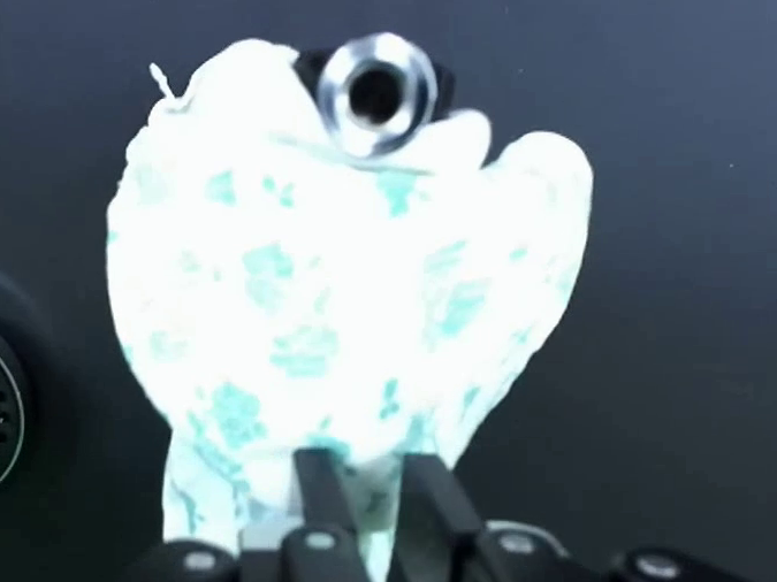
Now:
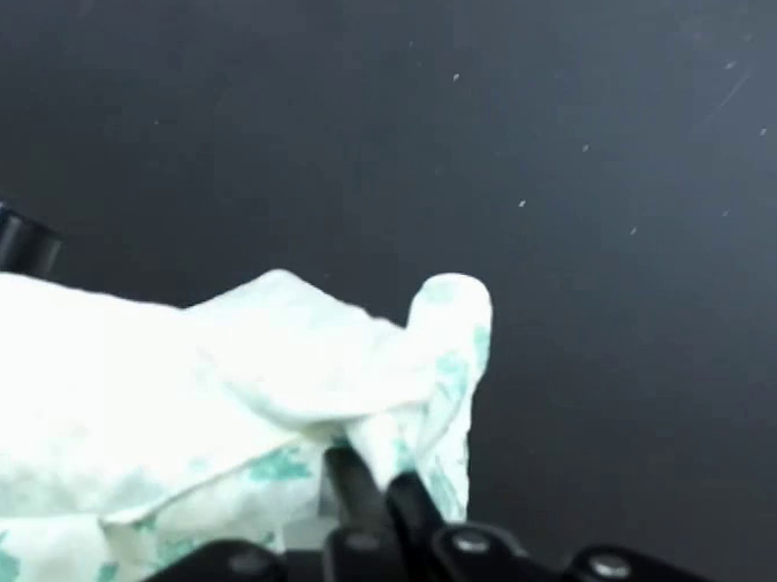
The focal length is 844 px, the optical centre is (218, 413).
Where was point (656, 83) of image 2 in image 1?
out of view
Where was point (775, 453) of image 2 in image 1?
out of view
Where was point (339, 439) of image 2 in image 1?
moved
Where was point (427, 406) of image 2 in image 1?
moved
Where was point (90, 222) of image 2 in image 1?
hidden
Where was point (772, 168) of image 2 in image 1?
out of view
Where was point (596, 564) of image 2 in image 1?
on the gripper
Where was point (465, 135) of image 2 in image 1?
out of view
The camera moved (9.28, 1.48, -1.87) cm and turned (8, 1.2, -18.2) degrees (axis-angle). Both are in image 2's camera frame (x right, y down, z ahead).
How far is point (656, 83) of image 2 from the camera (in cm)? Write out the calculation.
In image 1: out of view, so can't triangulate
Depth by eye ≈ 32.5 cm
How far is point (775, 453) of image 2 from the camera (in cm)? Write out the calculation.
In image 1: out of view, so can't triangulate
Depth by eye ≈ 35.6 cm
